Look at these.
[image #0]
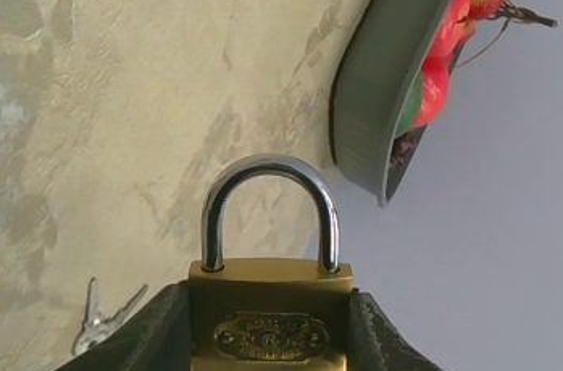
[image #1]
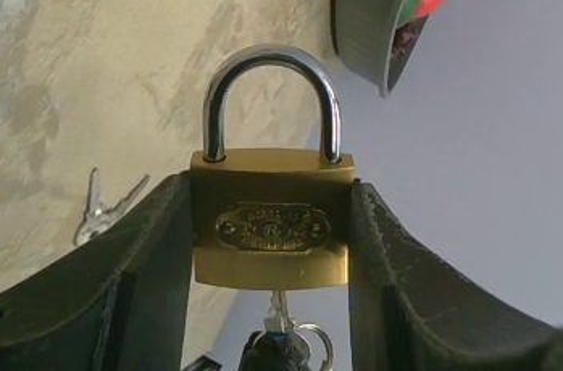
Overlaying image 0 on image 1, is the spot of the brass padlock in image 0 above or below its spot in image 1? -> below
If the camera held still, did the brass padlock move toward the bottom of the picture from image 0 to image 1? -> no
